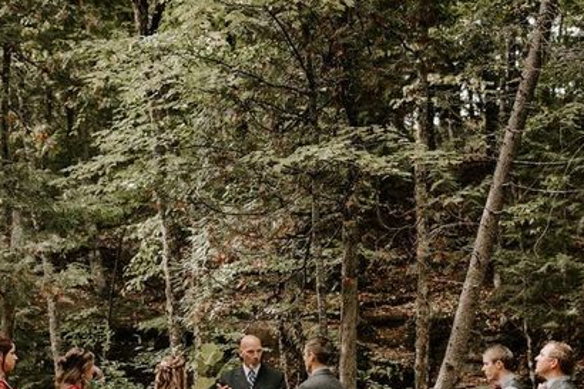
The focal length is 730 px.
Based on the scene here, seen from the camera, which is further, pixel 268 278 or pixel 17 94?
pixel 17 94

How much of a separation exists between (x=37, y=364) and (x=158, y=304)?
3.68 m

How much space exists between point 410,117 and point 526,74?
6.76 m

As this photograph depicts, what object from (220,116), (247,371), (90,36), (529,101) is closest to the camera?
(247,371)

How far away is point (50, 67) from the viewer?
1418cm

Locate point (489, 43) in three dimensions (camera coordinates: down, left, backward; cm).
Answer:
(-244, -320, -1237)

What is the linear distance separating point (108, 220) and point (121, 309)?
3.33 m

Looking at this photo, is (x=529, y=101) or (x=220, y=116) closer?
(x=529, y=101)

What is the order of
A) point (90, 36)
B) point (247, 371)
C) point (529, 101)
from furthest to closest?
1. point (90, 36)
2. point (529, 101)
3. point (247, 371)

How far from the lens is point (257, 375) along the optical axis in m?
7.84

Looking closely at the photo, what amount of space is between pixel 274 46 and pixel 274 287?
3.84 meters

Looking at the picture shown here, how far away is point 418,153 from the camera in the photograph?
9.65 m

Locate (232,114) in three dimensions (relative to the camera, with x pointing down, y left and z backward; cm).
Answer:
(-125, 94, -1163)

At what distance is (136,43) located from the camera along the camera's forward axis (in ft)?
35.6

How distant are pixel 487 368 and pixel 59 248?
906cm

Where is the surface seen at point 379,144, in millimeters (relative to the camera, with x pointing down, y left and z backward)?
(-727, -1288, -11022)

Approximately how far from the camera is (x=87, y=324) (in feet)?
55.9

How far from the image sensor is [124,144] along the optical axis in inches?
466

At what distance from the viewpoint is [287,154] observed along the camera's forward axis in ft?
37.4

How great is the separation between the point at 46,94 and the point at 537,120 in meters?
10.5

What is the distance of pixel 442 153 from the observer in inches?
383

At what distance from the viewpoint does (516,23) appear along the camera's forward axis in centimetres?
1123

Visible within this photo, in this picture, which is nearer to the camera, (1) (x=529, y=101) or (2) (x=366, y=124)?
(1) (x=529, y=101)
